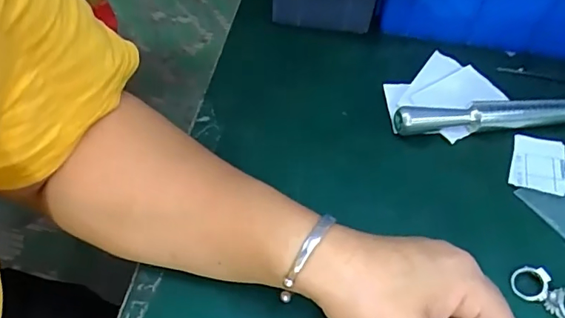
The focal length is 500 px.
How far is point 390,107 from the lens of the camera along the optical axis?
1.284ft

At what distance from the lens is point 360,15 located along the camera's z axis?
45.0 centimetres

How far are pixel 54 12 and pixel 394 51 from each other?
0.30 m

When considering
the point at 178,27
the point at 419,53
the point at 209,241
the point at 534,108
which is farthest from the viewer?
the point at 178,27

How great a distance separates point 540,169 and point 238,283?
23.5 centimetres

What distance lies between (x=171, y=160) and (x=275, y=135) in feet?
0.38

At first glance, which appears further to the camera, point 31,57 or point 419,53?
point 419,53

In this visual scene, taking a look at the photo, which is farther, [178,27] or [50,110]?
[178,27]

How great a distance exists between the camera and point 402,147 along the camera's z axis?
1.267ft

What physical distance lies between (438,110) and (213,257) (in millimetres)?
209

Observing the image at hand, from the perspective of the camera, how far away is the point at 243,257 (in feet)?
0.90

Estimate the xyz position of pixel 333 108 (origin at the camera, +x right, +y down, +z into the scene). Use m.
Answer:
(0.040, -0.040, 0.401)

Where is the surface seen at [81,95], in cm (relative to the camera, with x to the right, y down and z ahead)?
(-10.7, -3.4, 26.2)

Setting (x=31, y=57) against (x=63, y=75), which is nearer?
(x=31, y=57)

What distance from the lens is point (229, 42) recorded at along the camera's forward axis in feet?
1.32

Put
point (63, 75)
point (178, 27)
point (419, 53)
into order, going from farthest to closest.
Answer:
point (178, 27), point (419, 53), point (63, 75)

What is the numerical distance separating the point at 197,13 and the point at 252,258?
8.264 feet

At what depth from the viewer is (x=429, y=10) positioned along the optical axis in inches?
17.17

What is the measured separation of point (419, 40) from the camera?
456 millimetres

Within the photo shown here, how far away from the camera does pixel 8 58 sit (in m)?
0.21

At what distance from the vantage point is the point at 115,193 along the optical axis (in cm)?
27.4

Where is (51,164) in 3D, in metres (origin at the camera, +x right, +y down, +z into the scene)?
(-0.130, 0.003, 0.275)

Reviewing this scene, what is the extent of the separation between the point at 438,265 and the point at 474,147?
0.17 meters
